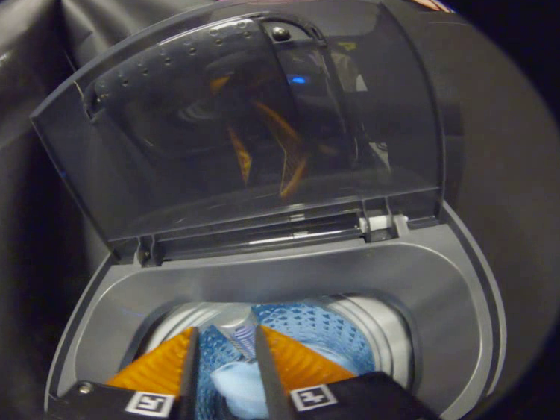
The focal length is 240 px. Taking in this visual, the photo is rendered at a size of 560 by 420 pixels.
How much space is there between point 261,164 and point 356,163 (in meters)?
0.085

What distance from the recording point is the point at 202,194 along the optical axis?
0.227m

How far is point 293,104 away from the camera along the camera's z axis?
183 mm

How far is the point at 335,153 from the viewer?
0.207 meters

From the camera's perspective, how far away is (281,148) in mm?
203

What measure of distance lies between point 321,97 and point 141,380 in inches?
9.21

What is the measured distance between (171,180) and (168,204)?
0.107 feet

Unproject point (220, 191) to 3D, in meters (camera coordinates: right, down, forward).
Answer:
(-0.056, -0.021, 0.226)

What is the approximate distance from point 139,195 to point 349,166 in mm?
214

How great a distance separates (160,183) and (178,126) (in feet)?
0.228

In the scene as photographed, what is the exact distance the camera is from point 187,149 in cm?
20.3

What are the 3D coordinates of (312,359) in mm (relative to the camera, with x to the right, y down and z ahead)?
(19, 75, 89)

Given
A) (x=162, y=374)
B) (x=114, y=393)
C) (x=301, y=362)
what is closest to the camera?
(x=114, y=393)

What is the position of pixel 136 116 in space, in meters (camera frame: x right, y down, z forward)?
(-0.128, -0.106, 0.185)

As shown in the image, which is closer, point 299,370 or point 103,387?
point 103,387

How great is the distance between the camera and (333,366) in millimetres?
82

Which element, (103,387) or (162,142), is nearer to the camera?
(103,387)

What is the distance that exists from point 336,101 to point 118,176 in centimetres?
22.9

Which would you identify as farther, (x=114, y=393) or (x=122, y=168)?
(x=122, y=168)

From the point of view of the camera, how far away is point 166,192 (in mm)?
227

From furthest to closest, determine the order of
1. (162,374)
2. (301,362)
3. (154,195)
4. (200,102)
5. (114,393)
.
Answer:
(154,195), (200,102), (301,362), (162,374), (114,393)

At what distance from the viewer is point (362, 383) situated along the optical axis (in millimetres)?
57

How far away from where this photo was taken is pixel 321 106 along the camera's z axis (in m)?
0.184
